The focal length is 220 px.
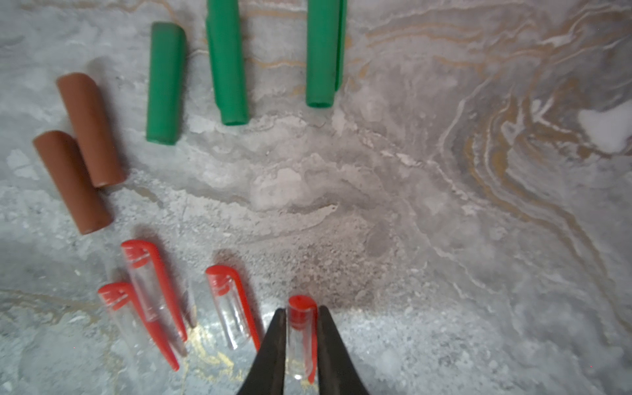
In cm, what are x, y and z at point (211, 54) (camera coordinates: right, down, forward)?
(-3.3, -4.9, 8.3)

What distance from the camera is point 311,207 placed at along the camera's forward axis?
9.7 cm

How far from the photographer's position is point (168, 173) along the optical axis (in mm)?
100

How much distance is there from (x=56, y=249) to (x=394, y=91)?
0.174m

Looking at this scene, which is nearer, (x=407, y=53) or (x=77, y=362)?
(x=407, y=53)

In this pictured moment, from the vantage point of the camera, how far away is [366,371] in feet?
0.345

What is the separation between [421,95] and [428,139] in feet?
0.053

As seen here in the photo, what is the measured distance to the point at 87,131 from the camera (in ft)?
0.296

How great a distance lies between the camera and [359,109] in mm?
89

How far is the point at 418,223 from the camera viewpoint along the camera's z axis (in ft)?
0.307

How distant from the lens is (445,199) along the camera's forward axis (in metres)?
0.091

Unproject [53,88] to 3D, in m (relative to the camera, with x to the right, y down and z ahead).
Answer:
(-0.111, -0.045, 0.099)

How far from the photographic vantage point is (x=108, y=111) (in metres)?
0.098

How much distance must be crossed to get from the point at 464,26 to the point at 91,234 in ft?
0.598

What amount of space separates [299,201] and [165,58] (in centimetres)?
7.3

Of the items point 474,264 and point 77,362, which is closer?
point 474,264

